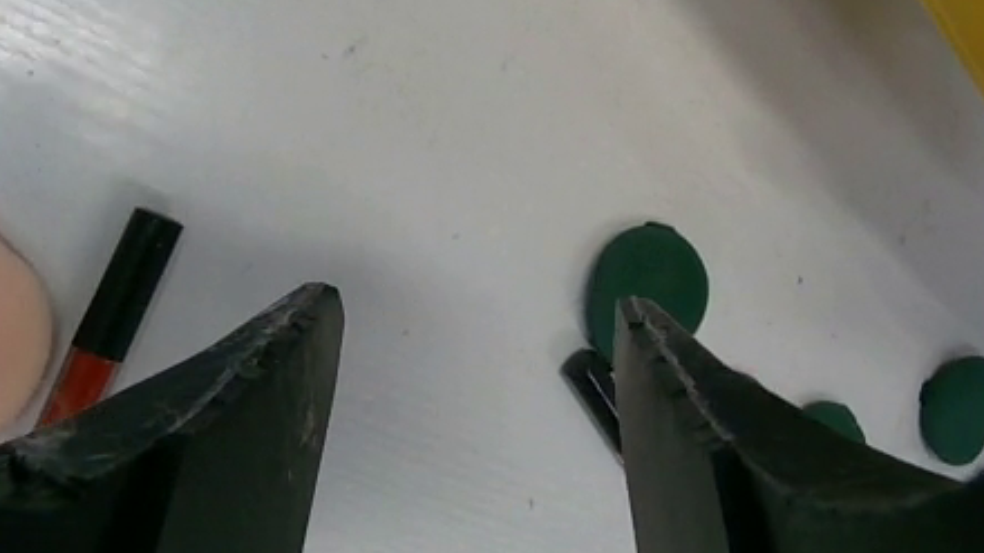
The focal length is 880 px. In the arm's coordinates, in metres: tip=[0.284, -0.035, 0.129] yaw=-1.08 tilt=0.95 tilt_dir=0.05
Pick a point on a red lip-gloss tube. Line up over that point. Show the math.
Red lip-gloss tube: at (108, 327)
Spot straight below the gripper: (276, 248)
Offset right in the picture ~ -0.046 m
Offset up in the picture ~ -0.018 m
Picture right, in the arm's axes = (cos(yaw), sin(yaw)) = (cos(-1.08), sin(-1.08)) = (0.471, -0.882)
Picture up, in the arm's axes = (-sin(yaw), cos(yaw)) = (0.882, 0.471)
Move = offset right * picture right + offset up * picture up = -0.046 * (0.471, -0.882) + (-0.018) * (0.882, 0.471) = (-0.038, 0.032) m
Target = tip + move = (0.284, -0.035) + (-0.038, 0.032) = (0.246, -0.003) m
Distance to move = sqrt((-0.038)**2 + 0.032**2) = 0.050 m
Lined up before moving (within 0.02 m)? 0.050 >= 0.02, so no
